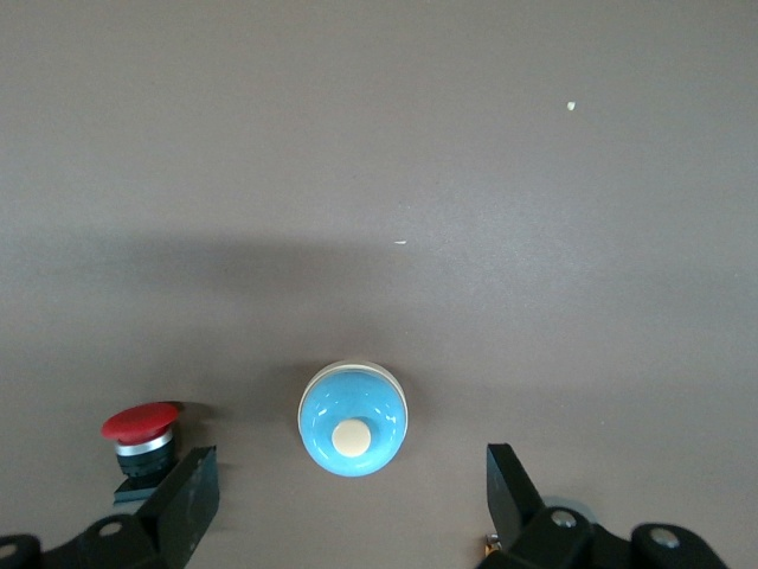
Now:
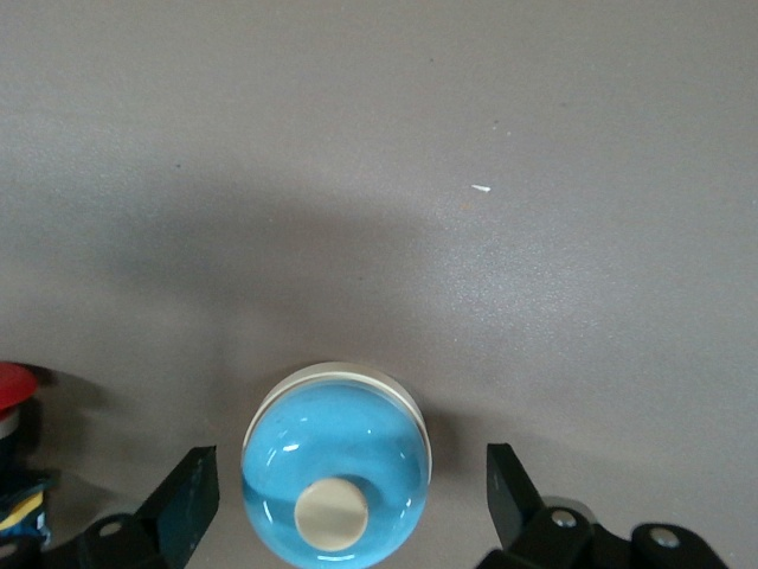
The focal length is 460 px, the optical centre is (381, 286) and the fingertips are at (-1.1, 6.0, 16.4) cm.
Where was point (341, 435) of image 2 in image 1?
[349, 398]
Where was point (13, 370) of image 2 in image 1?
[162, 406]
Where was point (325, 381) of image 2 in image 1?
[336, 371]
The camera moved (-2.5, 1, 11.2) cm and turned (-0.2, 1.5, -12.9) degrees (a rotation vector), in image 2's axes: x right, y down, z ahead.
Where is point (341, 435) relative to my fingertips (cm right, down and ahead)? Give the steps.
Same point in image 1: (349, 398)
Lens distortion: small
With the camera's turn undone = (349, 398) rotated by (0.2, -1.5, 12.9) degrees = (313, 385)
Disparity in y = 385 - 435 = -50 px
Pixels from centre = 385 - 286 = 99 px
Depth = (focal length * move down - pixels from centre * move ahead) / disparity = (460 * 1 - 99 * 11.2) / (-50) = (460 - 1108.8) / (-50) = -648.8 / (-50) = 13.0 cm
Right of the camera = (x - centre x) * depth / focal length = (341 - 381) * 13.0 / 460 = -1.1 cm
Down from the camera = (y - centre y) * depth / focal length = (435 - 286) * 13.0 / 460 = 4.2 cm
From the fingertips = (right, down, depth) - fingertips = (-1.1, 4.2, 13.0) - (-1.1, 6.0, 16.4) = (0.0, -1.8, -3.4) cm
Would closing now pinch that exact spot? no
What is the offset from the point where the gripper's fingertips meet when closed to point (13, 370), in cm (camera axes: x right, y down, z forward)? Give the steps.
Same point in image 1: (162, 406)
Lens distortion: small
With the camera's turn undone = (162, 406) rotated by (0.2, -1.5, 12.9) degrees = (126, 352)
Disparity in x = 126 - 13 = 113 px
Pixels from centre = 126 - 381 = -255 px
Depth = (focal length * move right - pixels from centre * move ahead) / disparity = (460 * (-2.5) - (-255) * 11.2) / 113 = (-1150 - (-2856)) / 113 = 1706 / 113 = 15.1 cm
Right of the camera = (x - centre x) * depth / focal length = (13 - 381) * 15.1 / 460 = -12.1 cm
Down from the camera = (y - centre y) * depth / focal length = (370 - 286) * 15.1 / 460 = 2.8 cm
From the fingertips = (right, down, depth) - fingertips = (-12.1, 2.8, 15.1) - (-1.1, 6.0, 16.4) = (-11.0, -3.2, -1.3) cm
Would closing now pinch that exact spot? no
